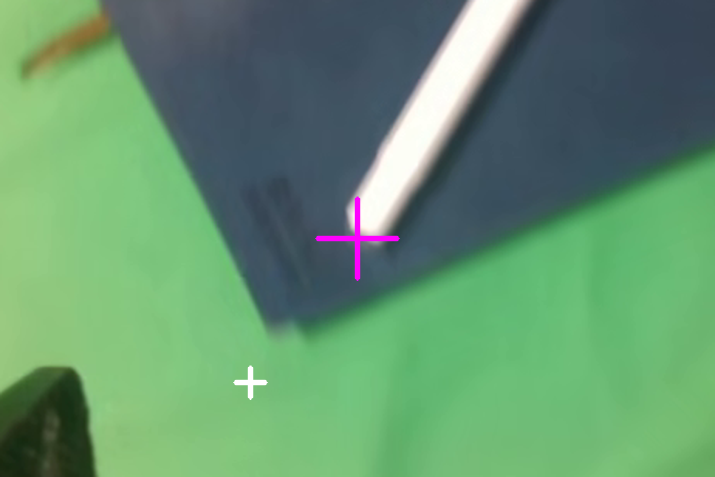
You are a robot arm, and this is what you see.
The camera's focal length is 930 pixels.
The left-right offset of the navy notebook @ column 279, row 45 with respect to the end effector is 2.1 inches to the left.
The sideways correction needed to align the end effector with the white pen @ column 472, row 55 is 0.6 inches to the right.
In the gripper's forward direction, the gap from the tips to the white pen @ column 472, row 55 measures 8.3 inches.
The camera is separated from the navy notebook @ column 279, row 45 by 13.5 inches.
